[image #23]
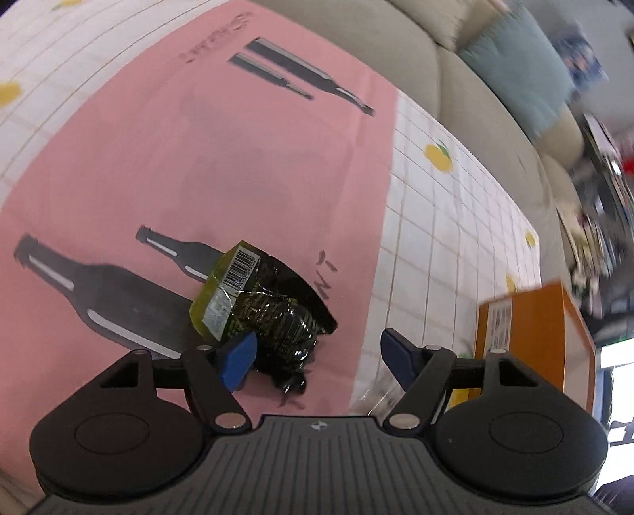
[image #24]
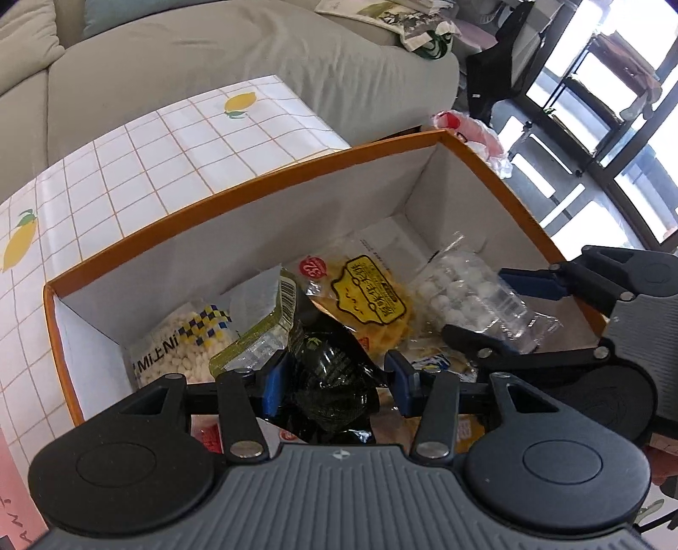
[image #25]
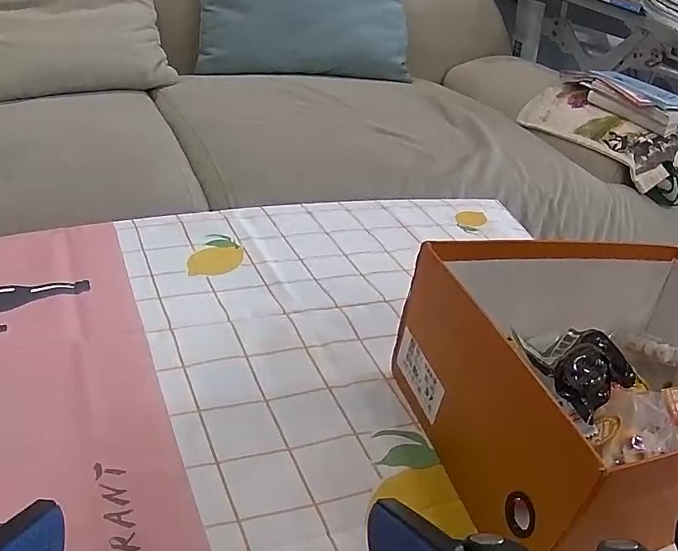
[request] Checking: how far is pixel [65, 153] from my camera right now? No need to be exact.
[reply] 749mm.
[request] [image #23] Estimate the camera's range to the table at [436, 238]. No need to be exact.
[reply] 317mm.
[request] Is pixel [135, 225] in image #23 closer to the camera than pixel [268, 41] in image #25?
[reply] Yes.
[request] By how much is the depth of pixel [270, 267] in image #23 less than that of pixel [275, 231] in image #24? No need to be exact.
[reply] 53mm.
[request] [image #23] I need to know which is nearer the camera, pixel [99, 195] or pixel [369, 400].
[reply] Pixel [99, 195].
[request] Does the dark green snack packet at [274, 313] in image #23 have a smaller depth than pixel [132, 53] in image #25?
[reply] Yes.
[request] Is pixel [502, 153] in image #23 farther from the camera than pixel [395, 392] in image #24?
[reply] Yes.
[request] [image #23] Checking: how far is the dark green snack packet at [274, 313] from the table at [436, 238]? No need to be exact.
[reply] 239mm.
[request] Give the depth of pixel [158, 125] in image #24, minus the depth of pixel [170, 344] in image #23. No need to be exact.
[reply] 159mm.
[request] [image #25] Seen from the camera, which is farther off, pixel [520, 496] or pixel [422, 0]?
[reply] Pixel [422, 0].
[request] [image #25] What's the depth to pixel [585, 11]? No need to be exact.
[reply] 1586mm.
